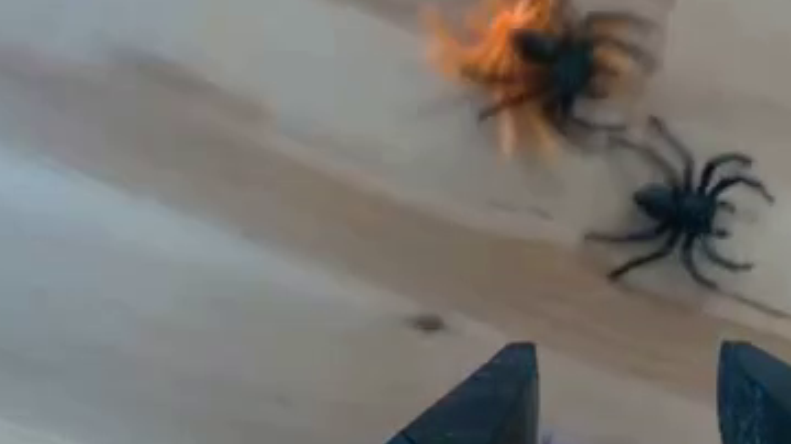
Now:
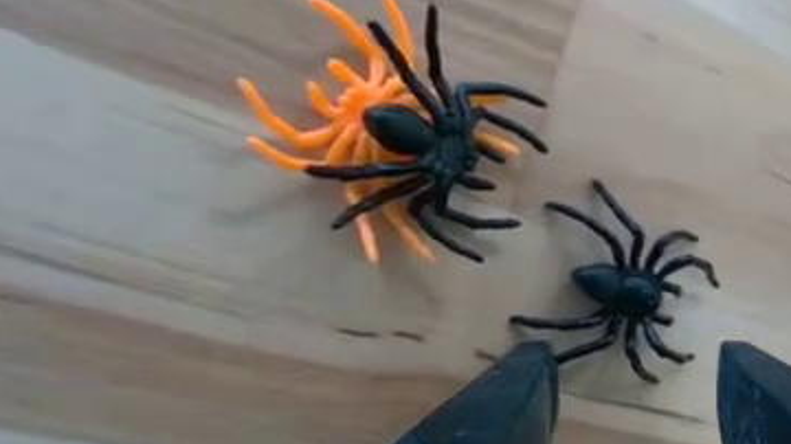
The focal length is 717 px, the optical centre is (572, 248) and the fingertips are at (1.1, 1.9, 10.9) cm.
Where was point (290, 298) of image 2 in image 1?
[451, 173]
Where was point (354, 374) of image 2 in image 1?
[495, 238]
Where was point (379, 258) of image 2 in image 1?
[514, 148]
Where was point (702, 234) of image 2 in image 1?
[760, 155]
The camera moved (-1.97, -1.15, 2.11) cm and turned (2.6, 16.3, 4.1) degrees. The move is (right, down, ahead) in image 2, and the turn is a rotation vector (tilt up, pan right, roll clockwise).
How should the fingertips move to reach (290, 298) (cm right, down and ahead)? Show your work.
In image 1: (451, 173)
Lens distortion: small
With the camera's turn undone = (451, 173) rotated by (-2.6, -16.3, -4.1) degrees = (221, 218)
Disparity in y = 218 - 298 = -80 px
Pixels from centre = 218 - 248 = -30 px
Depth = (focal length · move down - pixels from centre · move ahead) / disparity = (717 · (-1.15) - (-30) · 2.11) / (-80) = (-824.55 - (-63.3)) / (-80) = -761.25 / (-80) = 9.5 cm
Right of the camera = (x - centre x) · depth / focal length = (290 - 572) · 9.5 / 717 = -3.7 cm
Down from the camera = (y - centre y) · depth / focal length = (298 - 248) · 9.5 / 717 = 0.7 cm
From the fingertips = (right, down, depth) - fingertips = (-3.7, 0.7, 9.5) - (1.1, 1.9, 10.9) = (-4.8, -1.2, -1.4) cm
Between the fingers? maybe
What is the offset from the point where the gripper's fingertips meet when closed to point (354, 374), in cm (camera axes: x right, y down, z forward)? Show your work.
In image 1: (495, 238)
Lens distortion: small
With the camera's turn undone = (495, 238) rotated by (-2.6, -16.3, -4.1) degrees = (277, 285)
Disparity in y = 285 - 374 = -89 px
Pixels from centre = 285 - 248 = 37 px
Depth = (focal length · move down - pixels from centre · move ahead) / disparity = (717 · (-1.15) - 37 · 2.11) / (-89) = (-824.55 - 78.07) / (-89) = -902.62 / (-89) = 10.1 cm
Right of the camera = (x - centre x) · depth / focal length = (354 - 572) · 10.1 / 717 = -3.1 cm
Down from the camera = (y - centre y) · depth / focal length = (374 - 248) · 10.1 / 717 = 1.8 cm
From the fingertips = (right, down, depth) - fingertips = (-3.1, 1.8, 10.1) - (1.1, 1.9, 10.9) = (-4.2, -0.1, -0.8) cm
Between the fingers? maybe
